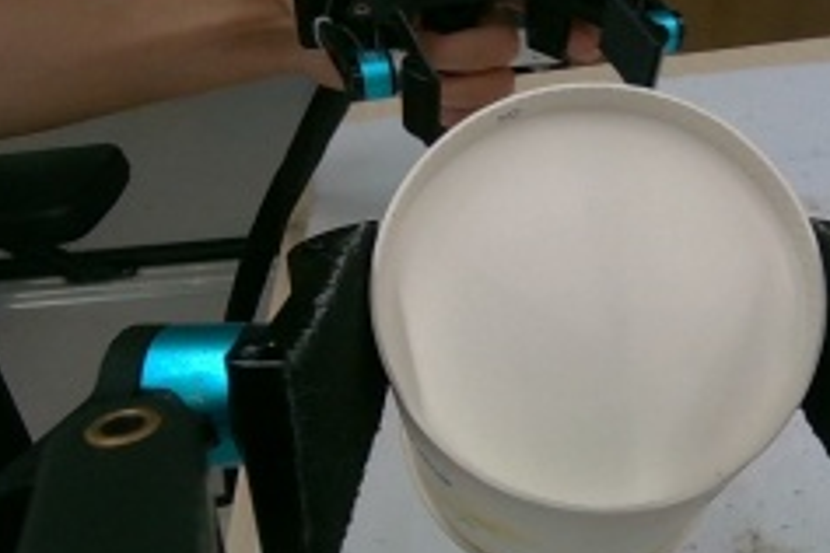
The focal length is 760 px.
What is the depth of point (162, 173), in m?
1.972
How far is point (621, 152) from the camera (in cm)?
10.4
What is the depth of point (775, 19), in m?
2.031
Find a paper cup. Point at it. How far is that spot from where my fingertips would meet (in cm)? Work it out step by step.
Where the fingertips would meet: pixel (588, 365), depth ≈ 11.2 cm
Paper cup: pixel (597, 285), depth ≈ 9.9 cm
Forward = object depth - fingertip depth = 9.9 - 11.2 = -1.3 cm
Right of the fingertips ≈ 0.0 cm
Down from the fingertips ≈ -1.1 cm
Straight-line distance = √(forward² + right² + down²) = √((-1.3)² + 0.0² + (-1.1)²) = 1.7 cm
